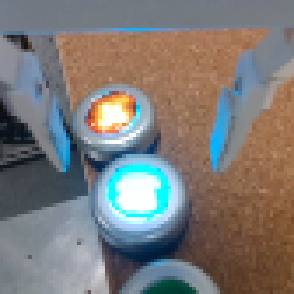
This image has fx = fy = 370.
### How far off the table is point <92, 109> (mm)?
It's 40 millimetres up.

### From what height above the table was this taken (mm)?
It's 259 millimetres up.

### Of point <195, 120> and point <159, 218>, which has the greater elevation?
Point <159, 218> is higher.

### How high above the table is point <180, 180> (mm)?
It's 36 millimetres up.

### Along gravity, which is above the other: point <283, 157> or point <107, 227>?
It's point <107, 227>.

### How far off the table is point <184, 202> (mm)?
It's 34 millimetres up.

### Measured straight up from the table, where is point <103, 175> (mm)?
Its height is 37 millimetres.

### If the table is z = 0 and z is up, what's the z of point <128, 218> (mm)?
It's 39 millimetres up.

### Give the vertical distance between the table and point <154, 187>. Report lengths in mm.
Its height is 42 millimetres.

